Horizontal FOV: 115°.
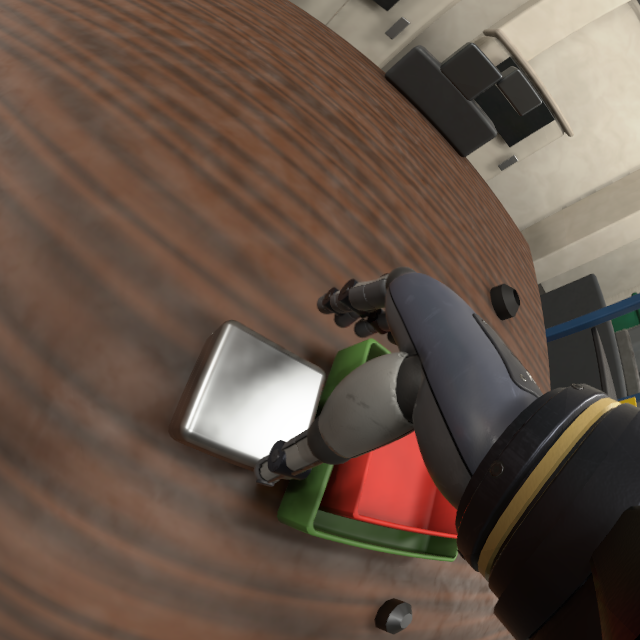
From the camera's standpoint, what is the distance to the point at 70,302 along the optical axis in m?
0.190

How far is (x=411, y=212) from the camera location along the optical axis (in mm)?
536

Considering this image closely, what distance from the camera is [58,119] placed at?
0.677 feet

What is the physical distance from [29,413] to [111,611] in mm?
156

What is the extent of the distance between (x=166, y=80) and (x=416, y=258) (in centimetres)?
45.8

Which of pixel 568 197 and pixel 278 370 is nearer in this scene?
pixel 278 370

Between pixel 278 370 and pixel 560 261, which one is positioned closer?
pixel 278 370

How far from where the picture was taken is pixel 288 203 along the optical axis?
358 millimetres

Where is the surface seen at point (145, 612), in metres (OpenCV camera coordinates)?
(-0.129, 0.216, 0.139)

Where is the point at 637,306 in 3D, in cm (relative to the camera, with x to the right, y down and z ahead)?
(131.8, -5.6, 85.8)

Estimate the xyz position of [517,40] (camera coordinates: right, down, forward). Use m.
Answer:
(1.869, -2.646, 1.771)

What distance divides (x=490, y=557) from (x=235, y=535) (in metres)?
0.223

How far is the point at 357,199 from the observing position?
0.446m

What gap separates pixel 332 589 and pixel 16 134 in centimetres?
54.5

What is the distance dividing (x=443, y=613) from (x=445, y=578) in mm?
63

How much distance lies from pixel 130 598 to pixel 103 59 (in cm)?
57.9

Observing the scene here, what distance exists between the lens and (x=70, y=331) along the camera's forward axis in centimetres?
18.5

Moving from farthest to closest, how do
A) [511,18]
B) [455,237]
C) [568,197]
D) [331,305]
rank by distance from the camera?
[568,197] → [511,18] → [455,237] → [331,305]

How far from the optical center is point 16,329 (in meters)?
0.157

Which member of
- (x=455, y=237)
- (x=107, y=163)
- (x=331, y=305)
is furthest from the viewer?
(x=455, y=237)

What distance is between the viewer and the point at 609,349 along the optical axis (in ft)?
5.675

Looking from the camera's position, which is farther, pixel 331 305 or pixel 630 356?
pixel 630 356

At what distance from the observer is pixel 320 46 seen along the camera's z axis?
63.6 centimetres
